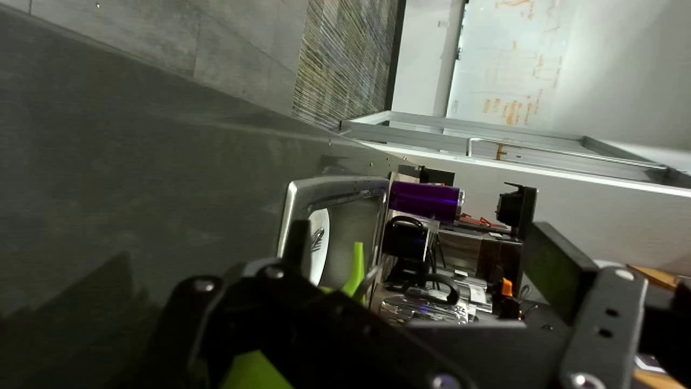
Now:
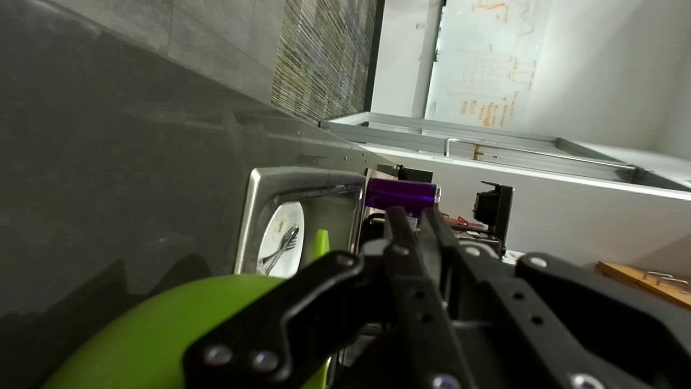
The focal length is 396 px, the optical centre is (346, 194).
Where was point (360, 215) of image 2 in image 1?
[383, 218]
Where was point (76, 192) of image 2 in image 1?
[155, 214]
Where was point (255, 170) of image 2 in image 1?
[292, 183]
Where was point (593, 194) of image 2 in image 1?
[620, 195]
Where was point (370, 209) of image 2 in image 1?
[393, 212]
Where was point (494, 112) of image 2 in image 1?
[517, 110]
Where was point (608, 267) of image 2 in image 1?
[637, 270]
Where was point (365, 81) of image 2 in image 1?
[386, 80]
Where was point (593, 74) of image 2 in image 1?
[622, 71]
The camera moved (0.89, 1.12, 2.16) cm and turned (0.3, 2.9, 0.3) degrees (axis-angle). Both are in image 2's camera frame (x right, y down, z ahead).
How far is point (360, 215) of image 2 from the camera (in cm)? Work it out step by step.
In image 1: (383, 218)
Lens distortion: small
Without the rotation = (383, 218) rotated by (-0.3, -2.9, -0.3) degrees = (363, 220)
Shift in y = 220 - 215 = 5 px, too small to triangulate
Estimated depth: about 83.4 cm
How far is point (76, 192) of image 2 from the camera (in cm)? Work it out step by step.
In image 1: (155, 214)
Lens distortion: small
Without the rotation = (155, 214) rotated by (-0.3, -2.9, -0.3) degrees = (130, 218)
Shift in x = 130 - 76 = 54 px
Pixels from centre = 130 - 346 = -216 px
Depth = (focal length * move right - pixels from centre * move ahead) / shift = (396 * 0.89 - (-216) * 2.16) / 54 = (352.44 - (-466.56)) / 54 = 819 / 54 = 15.2 cm
